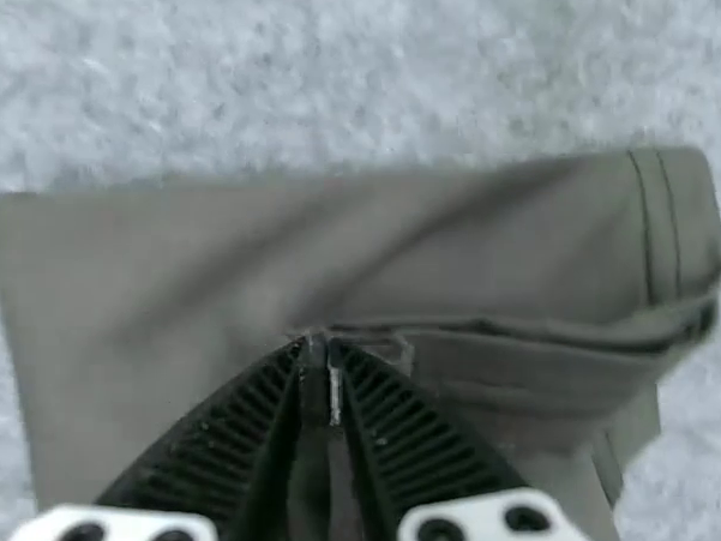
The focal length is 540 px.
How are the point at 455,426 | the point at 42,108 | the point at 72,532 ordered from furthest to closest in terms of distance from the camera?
the point at 42,108
the point at 455,426
the point at 72,532

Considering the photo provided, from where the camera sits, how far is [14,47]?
12.1 cm

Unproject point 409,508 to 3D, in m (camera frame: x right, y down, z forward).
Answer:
(0.007, 0.034, 0.079)

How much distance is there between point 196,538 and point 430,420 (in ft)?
0.139

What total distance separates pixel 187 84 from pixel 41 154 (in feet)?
0.125

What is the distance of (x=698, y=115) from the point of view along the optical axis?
0.546ft

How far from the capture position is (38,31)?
0.122 m

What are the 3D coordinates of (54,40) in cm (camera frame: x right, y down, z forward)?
(-7.0, -5.3, 12.3)

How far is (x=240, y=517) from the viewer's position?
0.077m

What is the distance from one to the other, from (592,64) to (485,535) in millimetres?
132

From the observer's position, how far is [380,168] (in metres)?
0.146

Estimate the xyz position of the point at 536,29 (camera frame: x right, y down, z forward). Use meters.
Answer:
(0.048, -0.065, 0.148)

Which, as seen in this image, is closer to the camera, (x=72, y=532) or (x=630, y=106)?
(x=72, y=532)

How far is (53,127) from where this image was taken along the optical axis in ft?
0.416

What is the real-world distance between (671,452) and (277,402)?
15.2 centimetres

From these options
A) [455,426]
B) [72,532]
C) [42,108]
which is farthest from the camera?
[42,108]

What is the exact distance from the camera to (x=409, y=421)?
9.4 cm

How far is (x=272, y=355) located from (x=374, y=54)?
81 mm

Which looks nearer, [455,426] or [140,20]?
[455,426]

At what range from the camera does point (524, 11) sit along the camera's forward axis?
146mm

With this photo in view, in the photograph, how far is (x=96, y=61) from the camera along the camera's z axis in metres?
0.126

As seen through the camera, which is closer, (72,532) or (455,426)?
(72,532)
